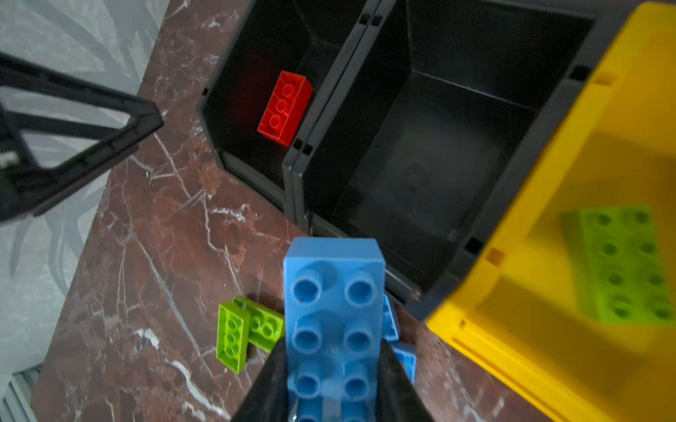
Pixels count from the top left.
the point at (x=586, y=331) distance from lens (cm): 15.0
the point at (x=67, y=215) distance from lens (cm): 42.3
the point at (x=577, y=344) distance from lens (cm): 15.1
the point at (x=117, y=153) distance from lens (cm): 13.0
